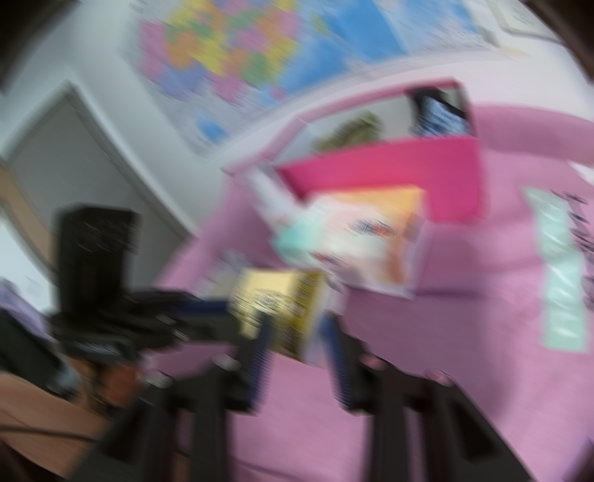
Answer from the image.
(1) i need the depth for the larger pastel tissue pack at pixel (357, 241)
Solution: The depth is 160 mm.
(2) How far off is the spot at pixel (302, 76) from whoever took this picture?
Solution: It's about 324 mm away.
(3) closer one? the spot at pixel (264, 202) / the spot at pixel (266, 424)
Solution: Going with the spot at pixel (266, 424).
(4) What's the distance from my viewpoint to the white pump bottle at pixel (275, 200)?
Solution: The white pump bottle at pixel (275, 200) sits about 229 mm away.
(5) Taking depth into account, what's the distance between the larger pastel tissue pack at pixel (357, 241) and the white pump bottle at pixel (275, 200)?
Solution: That's roughly 106 mm.
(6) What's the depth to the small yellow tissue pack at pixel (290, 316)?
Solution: Roughly 116 mm.
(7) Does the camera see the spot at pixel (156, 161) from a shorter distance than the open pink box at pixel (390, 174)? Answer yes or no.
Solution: No
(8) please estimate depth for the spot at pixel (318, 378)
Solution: Roughly 159 mm.
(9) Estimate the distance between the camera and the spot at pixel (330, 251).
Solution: About 175 mm.
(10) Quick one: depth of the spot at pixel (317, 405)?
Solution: 144 mm.
